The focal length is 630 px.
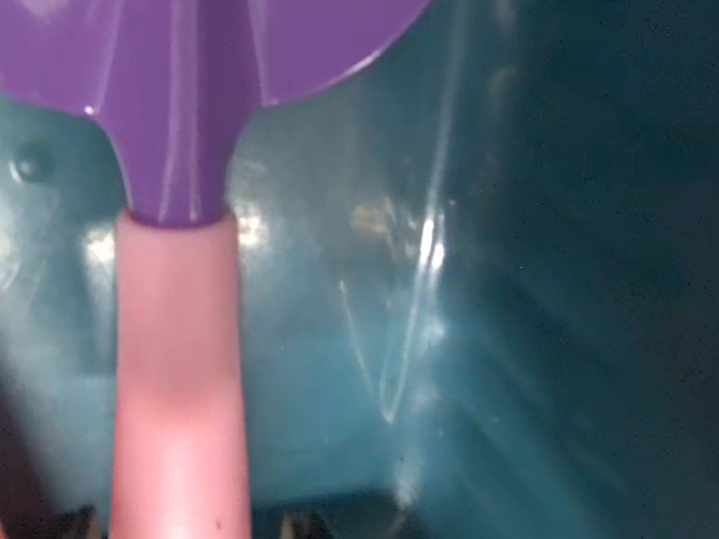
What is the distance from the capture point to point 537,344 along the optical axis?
11.0cm

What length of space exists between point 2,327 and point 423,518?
9.7cm

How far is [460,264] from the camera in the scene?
0.388 feet

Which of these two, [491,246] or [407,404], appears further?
[407,404]

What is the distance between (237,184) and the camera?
3.87 inches

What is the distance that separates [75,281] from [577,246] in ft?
0.246

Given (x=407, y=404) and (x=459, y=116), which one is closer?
(x=459, y=116)

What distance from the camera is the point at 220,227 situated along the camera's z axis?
0.079m

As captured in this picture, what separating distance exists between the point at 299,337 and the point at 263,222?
2.5 centimetres

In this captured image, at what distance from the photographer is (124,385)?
81 millimetres

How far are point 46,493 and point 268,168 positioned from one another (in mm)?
76

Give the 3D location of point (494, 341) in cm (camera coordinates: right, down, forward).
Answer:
(2.1, 1.1, 12.0)

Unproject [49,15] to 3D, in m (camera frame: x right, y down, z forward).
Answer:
(-0.037, -0.028, 0.067)

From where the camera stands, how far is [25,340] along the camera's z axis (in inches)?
3.92

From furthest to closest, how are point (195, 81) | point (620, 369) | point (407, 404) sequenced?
point (407, 404)
point (620, 369)
point (195, 81)

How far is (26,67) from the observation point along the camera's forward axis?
2.74 inches

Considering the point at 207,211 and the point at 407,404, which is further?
the point at 407,404

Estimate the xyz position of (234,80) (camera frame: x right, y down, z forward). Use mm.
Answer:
(-16, -22, 77)

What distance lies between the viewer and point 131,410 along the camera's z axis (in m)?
0.080

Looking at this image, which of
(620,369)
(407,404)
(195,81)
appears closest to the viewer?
(195,81)

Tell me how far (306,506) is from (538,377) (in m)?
0.062

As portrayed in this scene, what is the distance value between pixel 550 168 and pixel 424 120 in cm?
1.9

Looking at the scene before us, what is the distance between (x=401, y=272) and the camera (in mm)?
118
